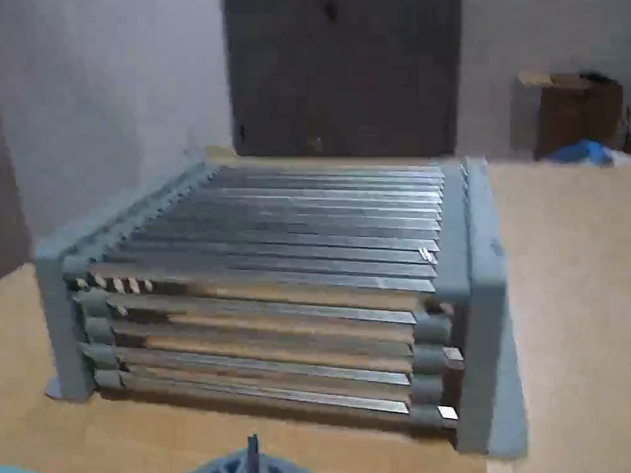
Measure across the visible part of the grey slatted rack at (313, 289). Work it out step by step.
Real size ≈ 22.5 cm
Opposite edges: (44, 310), (505, 305)
Size in pixels = √((505 - 44)² + (310 - 305)²) = 461 px
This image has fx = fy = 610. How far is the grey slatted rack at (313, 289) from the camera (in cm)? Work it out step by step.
Distance from the camera = focal length × real size / size in pixels = 610 × 22.5 / 461 = 29.8 cm
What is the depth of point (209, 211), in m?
0.38
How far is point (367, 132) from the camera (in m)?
4.09
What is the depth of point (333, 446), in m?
0.29
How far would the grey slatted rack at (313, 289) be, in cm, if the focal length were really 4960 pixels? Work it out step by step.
Distance from the camera = focal length × real size / size in pixels = 4960 × 22.5 / 461 = 242.1 cm
